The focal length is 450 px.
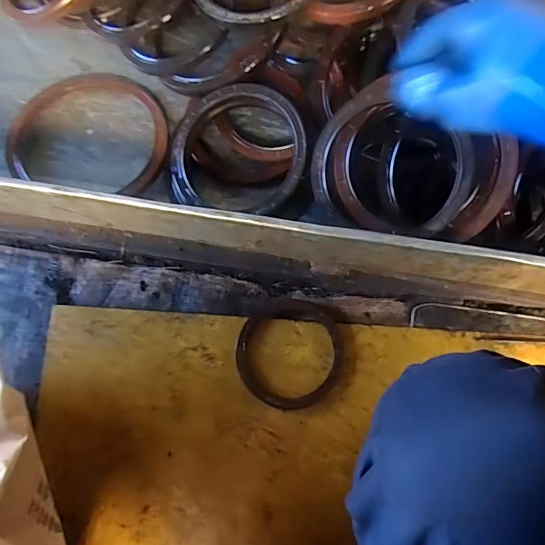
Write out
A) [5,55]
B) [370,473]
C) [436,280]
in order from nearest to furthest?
[370,473], [436,280], [5,55]

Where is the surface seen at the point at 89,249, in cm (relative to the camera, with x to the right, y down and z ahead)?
(-26.1, -3.3, 64.6)

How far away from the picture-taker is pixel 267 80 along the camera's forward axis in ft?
1.805

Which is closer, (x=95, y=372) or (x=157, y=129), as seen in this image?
(x=157, y=129)

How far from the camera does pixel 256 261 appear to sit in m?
0.636

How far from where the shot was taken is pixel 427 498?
0.222 metres

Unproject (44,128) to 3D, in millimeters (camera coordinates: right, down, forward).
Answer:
(-276, -174, 549)

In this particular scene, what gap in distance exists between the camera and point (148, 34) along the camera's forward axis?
21.93 inches

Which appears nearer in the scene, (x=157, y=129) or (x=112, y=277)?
(x=157, y=129)

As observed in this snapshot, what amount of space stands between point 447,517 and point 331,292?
43.0cm

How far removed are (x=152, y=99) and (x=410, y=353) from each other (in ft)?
1.548

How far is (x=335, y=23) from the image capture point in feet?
1.629

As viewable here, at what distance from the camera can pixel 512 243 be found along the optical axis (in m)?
0.463

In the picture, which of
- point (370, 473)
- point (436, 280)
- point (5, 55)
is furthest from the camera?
point (5, 55)

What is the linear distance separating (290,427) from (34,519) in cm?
30.2

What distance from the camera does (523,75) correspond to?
0.858ft

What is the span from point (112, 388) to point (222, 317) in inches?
6.83

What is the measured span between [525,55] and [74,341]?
59.3 cm

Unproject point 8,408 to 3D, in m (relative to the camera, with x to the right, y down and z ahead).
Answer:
(-0.250, 0.129, 0.430)

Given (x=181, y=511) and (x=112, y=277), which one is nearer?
(x=181, y=511)

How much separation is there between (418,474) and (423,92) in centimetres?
25.5

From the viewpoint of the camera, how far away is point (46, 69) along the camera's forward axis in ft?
1.910

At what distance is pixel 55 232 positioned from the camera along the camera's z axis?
0.635m
